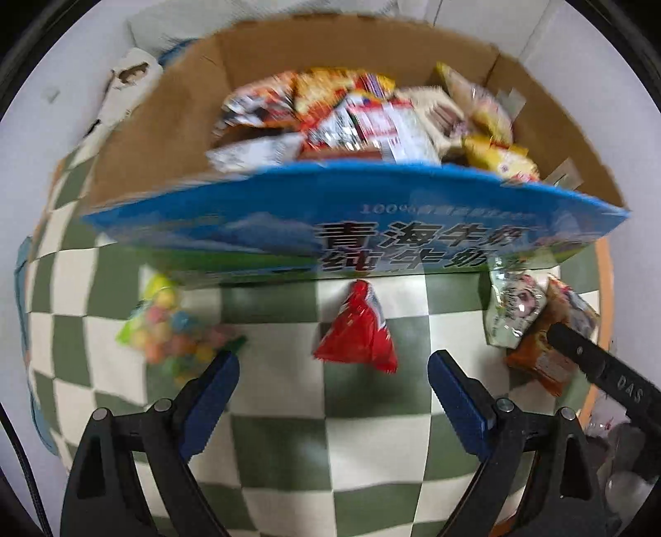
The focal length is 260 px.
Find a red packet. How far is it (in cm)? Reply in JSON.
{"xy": [357, 331], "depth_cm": 15.0}
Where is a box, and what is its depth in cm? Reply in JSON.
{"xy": [355, 231], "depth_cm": 10.5}
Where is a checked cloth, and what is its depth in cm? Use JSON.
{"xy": [372, 446], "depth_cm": 14.2}
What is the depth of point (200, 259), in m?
0.126
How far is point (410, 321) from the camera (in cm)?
16.1
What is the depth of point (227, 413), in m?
0.149
